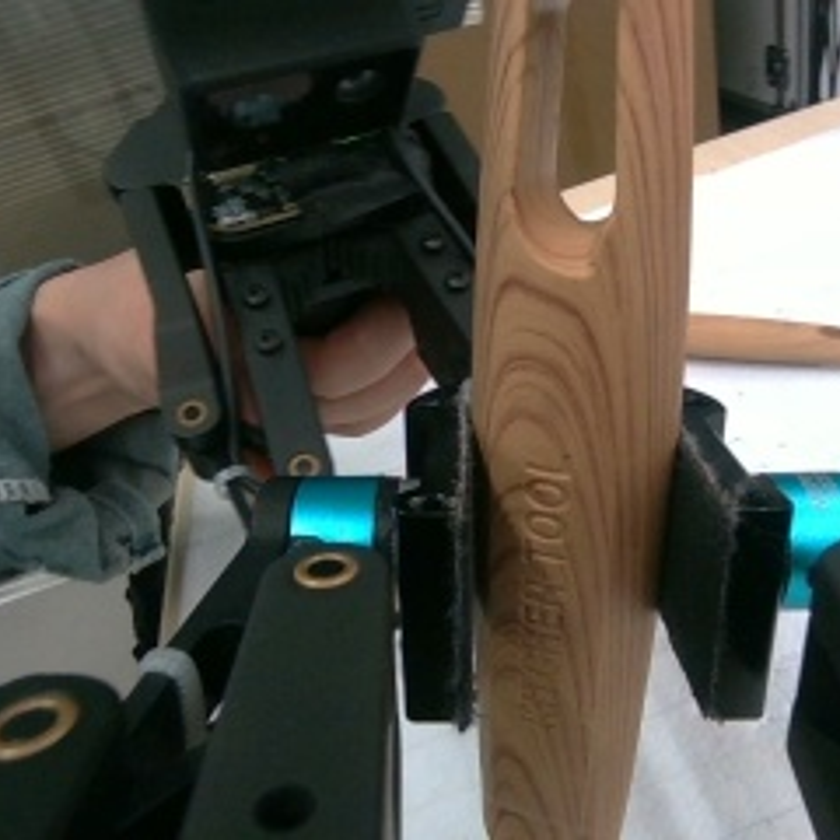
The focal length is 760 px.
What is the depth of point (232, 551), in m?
0.338
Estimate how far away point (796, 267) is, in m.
0.409
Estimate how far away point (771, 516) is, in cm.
7.5
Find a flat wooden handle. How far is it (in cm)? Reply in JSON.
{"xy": [579, 351], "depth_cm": 8.1}
